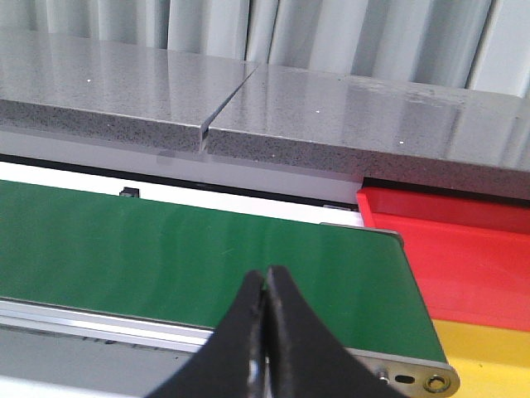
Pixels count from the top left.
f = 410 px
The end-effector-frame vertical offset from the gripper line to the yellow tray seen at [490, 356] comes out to eighteen centimetres down.
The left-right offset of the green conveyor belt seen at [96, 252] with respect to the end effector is thirteen centimetres to the left.
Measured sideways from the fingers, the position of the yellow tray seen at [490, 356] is nineteen centimetres to the right.
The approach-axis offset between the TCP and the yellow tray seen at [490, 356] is eighteen centimetres.
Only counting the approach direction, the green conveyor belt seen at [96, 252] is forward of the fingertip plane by seventeen centimetres.
